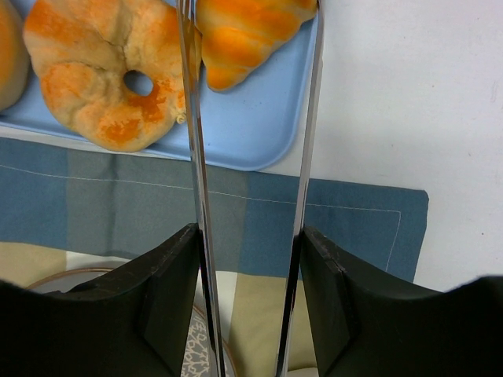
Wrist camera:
In this photo, the way the blue tray near column 250, row 121 must go, left or right, to reach the bread near column 14, row 58 is left.
Considering only the image's vertical axis, the way the blue tray near column 250, row 121 lies from the bread near column 14, row 58 is down.
